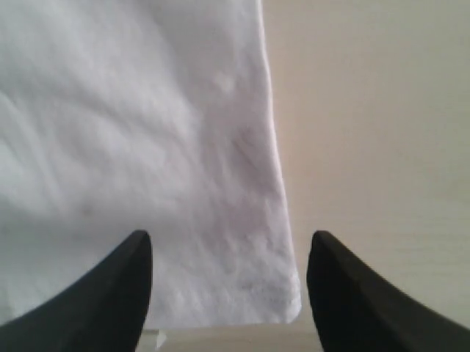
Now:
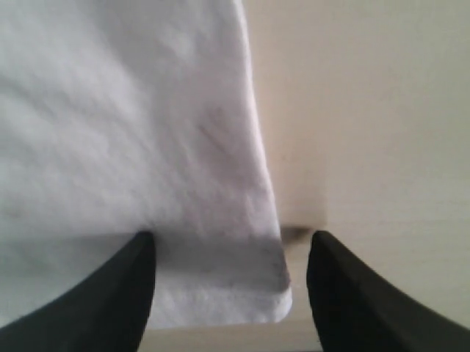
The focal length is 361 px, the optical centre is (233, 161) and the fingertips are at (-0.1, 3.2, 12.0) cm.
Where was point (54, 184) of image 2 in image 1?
[120, 189]
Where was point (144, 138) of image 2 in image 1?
[191, 153]
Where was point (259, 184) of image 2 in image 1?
[276, 190]
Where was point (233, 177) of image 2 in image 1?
[255, 184]
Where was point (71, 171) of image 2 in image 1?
[134, 179]
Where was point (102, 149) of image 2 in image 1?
[160, 161]
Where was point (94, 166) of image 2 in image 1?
[152, 175]
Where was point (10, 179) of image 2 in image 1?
[89, 183]
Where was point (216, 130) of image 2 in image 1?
[245, 145]
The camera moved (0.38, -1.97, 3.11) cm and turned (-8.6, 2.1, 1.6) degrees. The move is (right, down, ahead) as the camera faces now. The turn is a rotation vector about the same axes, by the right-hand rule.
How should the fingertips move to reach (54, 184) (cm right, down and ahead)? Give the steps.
Match in image 1: (120, 189)
Lens distortion: small
Corrected for the turn = (120, 189) rotated by (8.6, -2.1, -1.6) degrees = (105, 138)
Disparity in x = 105 − 54 = 51 px
Pixels from centre = 105 − 233 = -128 px
Depth = (focal length × move right − pixels from centre × move ahead) ÷ disparity = (361 × 0.38 − (-128) × 3.11) ÷ 51 = (137.18 − (-398.08)) ÷ 51 = 535.26 ÷ 51 = 10.5 cm
Right of the camera = (x − centre x) × depth ÷ focal length = (54 − 233) × 10.5 ÷ 361 = -5.2 cm
Down from the camera = (y − centre y) × depth ÷ focal length = (184 − 161) × 10.5 ÷ 361 = 0.7 cm
Offset = (right, down, depth) − fingertips = (-5.2, 0.7, 10.5) − (-0.1, 3.2, 12.0) = (-5.1, -2.5, -1.5) cm
Between the fingers? no
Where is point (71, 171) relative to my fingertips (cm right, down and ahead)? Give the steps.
Match in image 1: (134, 179)
Lens distortion: small
Corrected for the turn = (134, 179) rotated by (8.6, -2.1, -1.6) degrees = (119, 128)
Disparity in x = 119 − 71 = 48 px
Pixels from centre = 119 − 233 = -114 px
Depth = (focal length × move right − pixels from centre × move ahead) ÷ disparity = (361 × 0.38 − (-114) × 3.11) ÷ 48 = (137.18 − (-354.54)) ÷ 48 = 491.72 ÷ 48 = 10.2 cm
Right of the camera = (x − centre x) × depth ÷ focal length = (71 − 233) × 10.2 ÷ 361 = -4.6 cm
Down from the camera = (y − centre y) × depth ÷ focal length = (171 − 161) × 10.2 ÷ 361 = 0.3 cm
Offset = (right, down, depth) − fingertips = (-4.6, 0.3, 10.2) − (-0.1, 3.2, 12.0) = (-4.5, -2.9, -1.8) cm
Between the fingers? no
